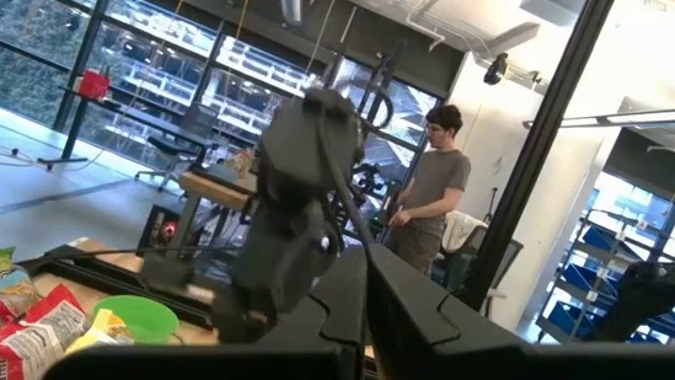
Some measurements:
depth at the spot at pixel 505,138	4.41 m
depth reading for the spot at pixel 424,64	4.44 m
the spot at pixel 205,149 camera distance	4.20 m
3D dist the spot at pixel 475,130 to the spot at pixel 649,114	1.67 m
